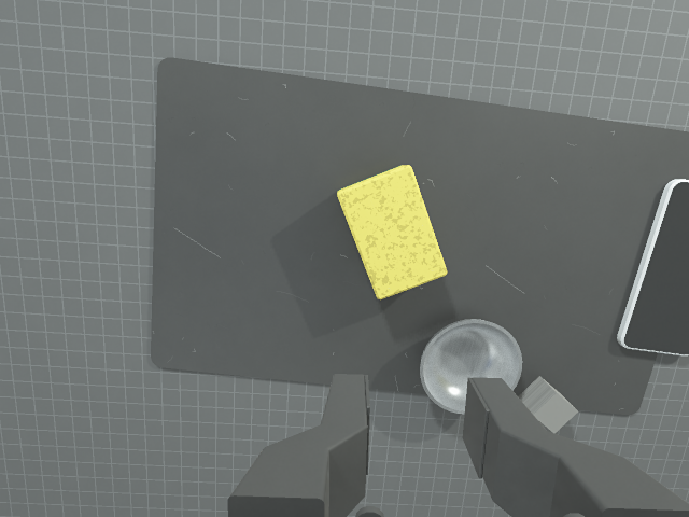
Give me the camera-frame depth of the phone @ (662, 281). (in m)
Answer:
That's 0.357 m.
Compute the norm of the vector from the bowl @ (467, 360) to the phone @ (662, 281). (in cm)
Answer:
My estimate is 18.7 cm.
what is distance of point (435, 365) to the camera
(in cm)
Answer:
Maybe 37.2 cm.
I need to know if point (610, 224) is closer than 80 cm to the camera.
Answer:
yes
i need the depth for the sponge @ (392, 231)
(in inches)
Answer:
12.3 in.
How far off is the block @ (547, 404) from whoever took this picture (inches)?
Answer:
About 14.1 in.
